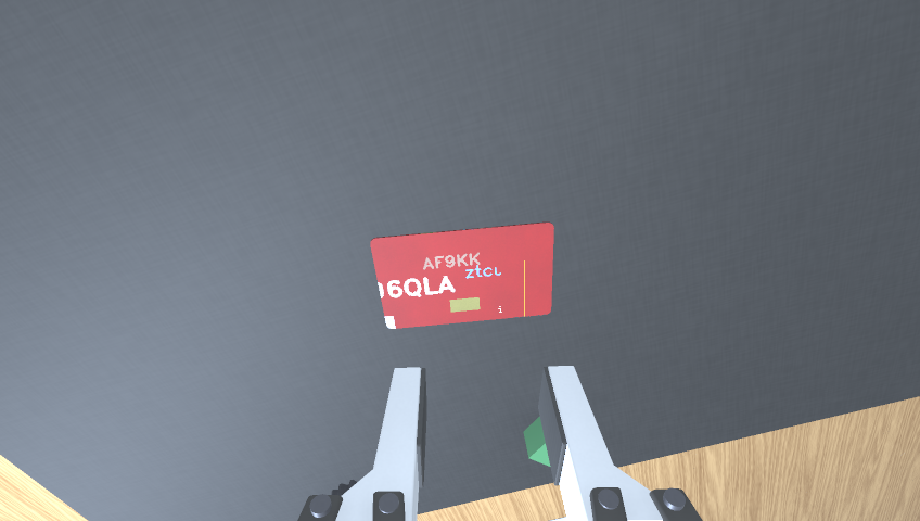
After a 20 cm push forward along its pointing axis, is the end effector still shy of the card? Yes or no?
No
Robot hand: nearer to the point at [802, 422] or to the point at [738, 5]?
point at [738, 5]
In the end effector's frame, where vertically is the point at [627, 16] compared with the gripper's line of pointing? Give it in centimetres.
9.9 up
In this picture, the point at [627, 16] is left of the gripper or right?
right
